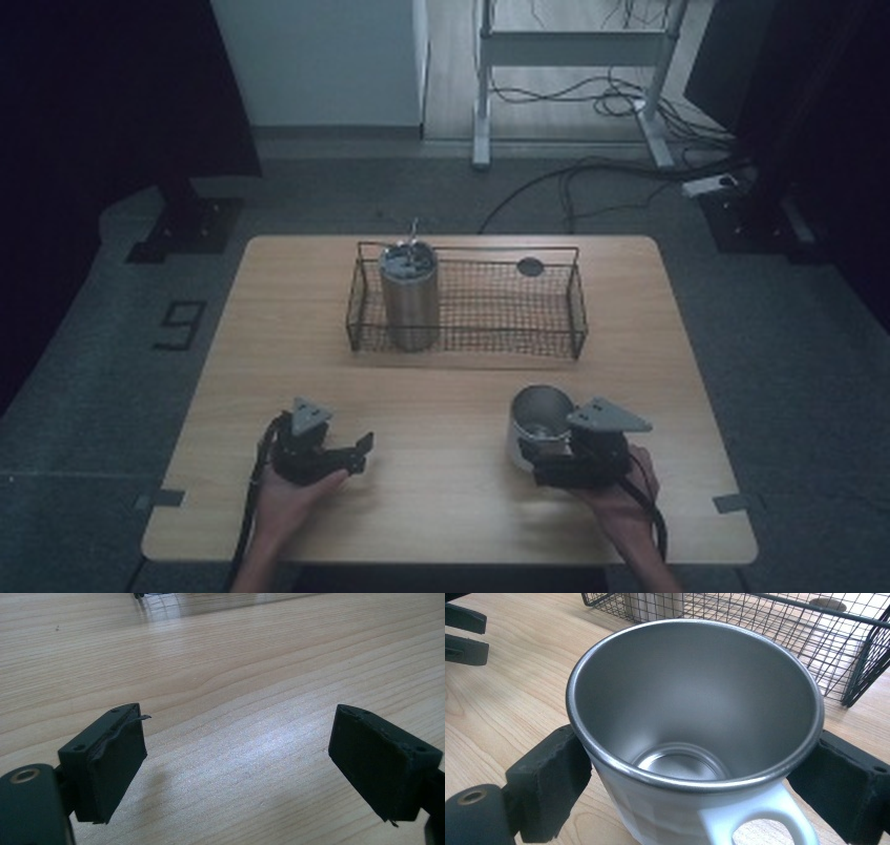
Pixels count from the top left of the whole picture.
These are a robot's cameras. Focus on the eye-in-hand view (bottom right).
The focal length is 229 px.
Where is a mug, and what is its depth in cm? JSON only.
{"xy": [692, 698], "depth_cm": 12.7}
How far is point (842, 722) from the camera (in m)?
0.203
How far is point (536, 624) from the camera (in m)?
0.338
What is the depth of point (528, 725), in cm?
21.7
